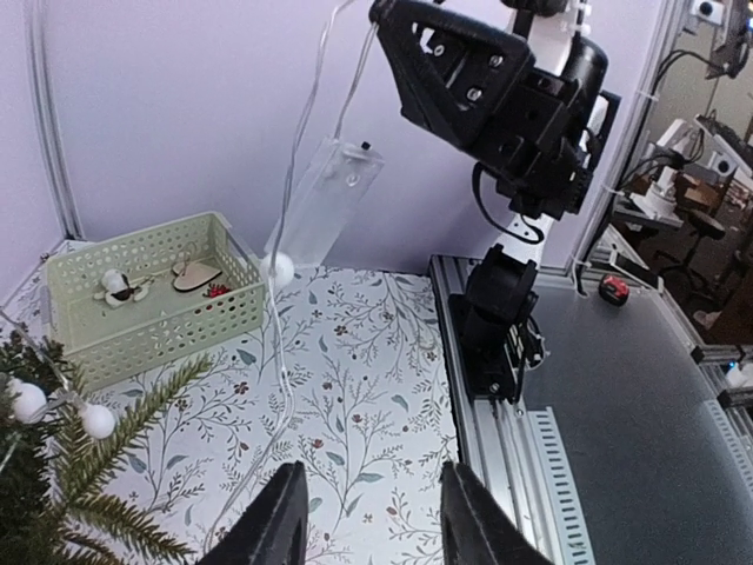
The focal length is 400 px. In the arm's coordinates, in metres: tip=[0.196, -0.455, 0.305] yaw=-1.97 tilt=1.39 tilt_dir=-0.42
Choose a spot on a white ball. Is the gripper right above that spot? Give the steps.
White ball: at (98, 420)
Spot straight below the gripper: below the picture
Gap right in the picture ≈ -0.114 m
Gap up in the picture ≈ 0.029 m
Picture right, in the arm's axes = (cos(yaw), sin(yaw)) = (cos(-1.97), sin(-1.97)) = (-0.389, -0.921)
Picture up, in the arm's axes = (-sin(yaw), cos(yaw)) = (0.921, -0.389)
Move = gap right * picture right + gap up * picture up = -0.114 * (-0.389, -0.921) + 0.029 * (0.921, -0.389) = (0.071, 0.094) m
Goal = tip + move = (0.196, -0.455) + (0.071, 0.094) = (0.267, -0.361) m
Length of the move = sqrt(0.071^2 + 0.094^2) = 0.118 m
Lined up (within 0.02 m)? 0.118 >= 0.02, so no
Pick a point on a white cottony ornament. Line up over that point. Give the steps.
White cottony ornament: at (32, 391)
Spot straight below the gripper: below the picture
Gap right in the picture ≈ -0.126 m
Gap up in the picture ≈ 0.016 m
Picture right, in the arm's axes = (cos(yaw), sin(yaw)) = (cos(-1.97), sin(-1.97)) = (-0.389, -0.921)
Picture up, in the arm's axes = (-sin(yaw), cos(yaw)) = (0.921, -0.389)
Move = gap right * picture right + gap up * picture up = -0.126 * (-0.389, -0.921) + 0.016 * (0.921, -0.389) = (0.064, 0.110) m
Goal = tip + move = (0.196, -0.455) + (0.064, 0.110) = (0.260, -0.345) m
Length of the move = sqrt(0.064^2 + 0.110^2) = 0.127 m
Lined up to begin with (within 0.02 m)? 0.127 >= 0.02, so no
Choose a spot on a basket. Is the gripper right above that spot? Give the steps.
Basket: at (115, 344)
Spot straight below the gripper: below the picture
Gap right in the picture ≈ -0.266 m
Gap up in the picture ≈ 0.222 m
Picture right, in the arm's axes = (cos(yaw), sin(yaw)) = (cos(-1.97), sin(-1.97)) = (-0.389, -0.921)
Picture up, in the arm's axes = (-sin(yaw), cos(yaw)) = (0.921, -0.389)
Move = gap right * picture right + gap up * picture up = -0.266 * (-0.389, -0.921) + 0.222 * (0.921, -0.389) = (0.308, 0.159) m
Goal = tip + move = (0.196, -0.455) + (0.308, 0.159) = (0.504, -0.296) m
Length of the move = sqrt(0.308^2 + 0.159^2) = 0.347 m
Lined up (within 0.02 m)? 0.347 >= 0.02, so no
